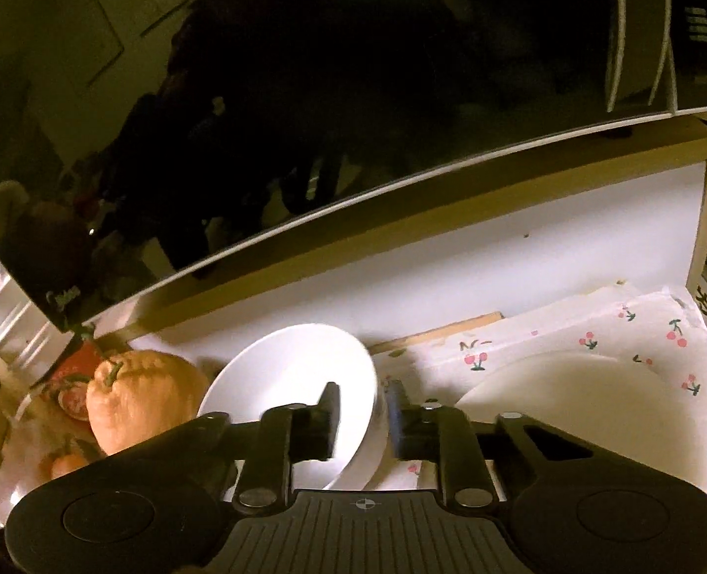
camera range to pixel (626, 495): 4 centimeters
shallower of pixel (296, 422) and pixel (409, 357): Pixel (296, 422)
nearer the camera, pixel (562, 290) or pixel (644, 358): Pixel (644, 358)
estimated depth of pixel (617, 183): 17 centimeters
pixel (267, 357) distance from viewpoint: 21 centimeters
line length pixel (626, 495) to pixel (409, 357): 19 centimeters
